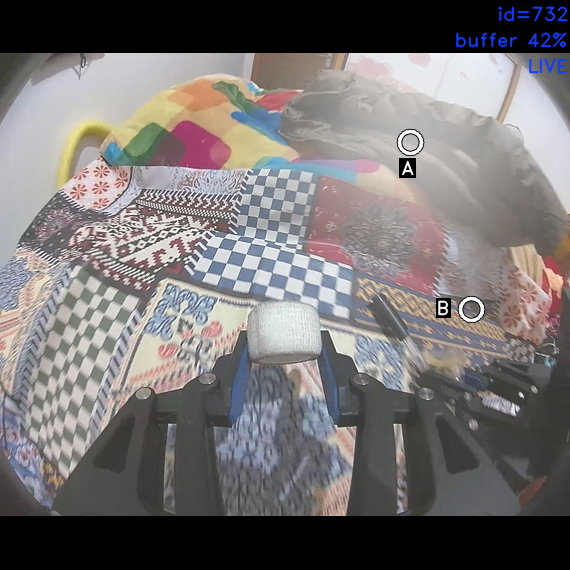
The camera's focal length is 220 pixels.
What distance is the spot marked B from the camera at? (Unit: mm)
approx. 257 millimetres

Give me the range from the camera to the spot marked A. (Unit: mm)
approx. 224 millimetres

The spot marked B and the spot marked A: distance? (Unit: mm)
approx. 273 millimetres

